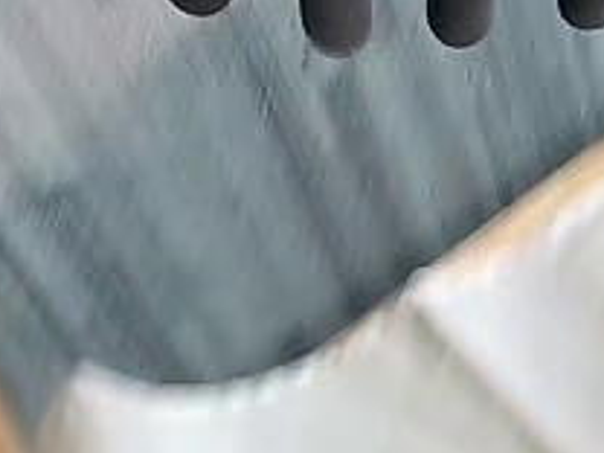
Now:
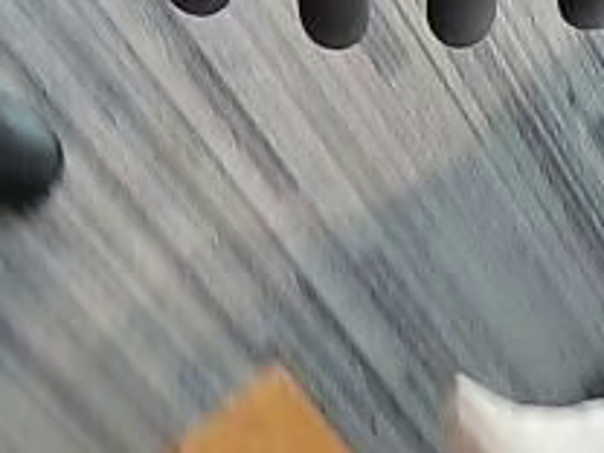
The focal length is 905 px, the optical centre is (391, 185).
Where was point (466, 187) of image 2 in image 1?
[180, 131]
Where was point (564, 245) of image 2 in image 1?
[277, 204]
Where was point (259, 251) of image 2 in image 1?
out of view
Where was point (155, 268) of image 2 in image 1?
out of view
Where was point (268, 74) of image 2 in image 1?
out of view
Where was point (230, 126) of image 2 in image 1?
out of view
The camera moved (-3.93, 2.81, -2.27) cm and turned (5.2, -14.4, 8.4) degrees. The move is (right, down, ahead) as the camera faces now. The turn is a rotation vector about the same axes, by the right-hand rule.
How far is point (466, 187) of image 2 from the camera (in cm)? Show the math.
Match in image 1: (180, 131)
Lens distortion: small
Corrected for the turn = (180, 131) rotated by (-5.2, 14.4, -8.4) degrees = (411, 228)
Shift in x = 411 − 466 = -55 px
Pixels from centre = 411 − 391 = 20 px
Depth = (focal length × move right − pixels from centre × move ahead) ÷ shift = (905 × (-3.93) − 20 × (-2.27)) ÷ (-55) = (-3556.65 − (-45.4)) ÷ (-55) = -3511.25 ÷ (-55) = 63.8 cm
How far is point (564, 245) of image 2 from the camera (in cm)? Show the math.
Match in image 1: (277, 204)
Lens distortion: small
Corrected for the turn = (277, 204) rotated by (-5.2, 14.4, -8.4) degrees = (515, 287)
Shift in x = 515 − 564 = -49 px
Pixels from centre = 515 − 391 = 124 px
Depth = (focal length × move right − pixels from centre × move ahead) ÷ shift = (905 × (-3.93) − 124 × (-2.27)) ÷ (-49) = (-3556.65 − (-281.48)) ÷ (-49) = -3275.17 ÷ (-49) = 66.8 cm
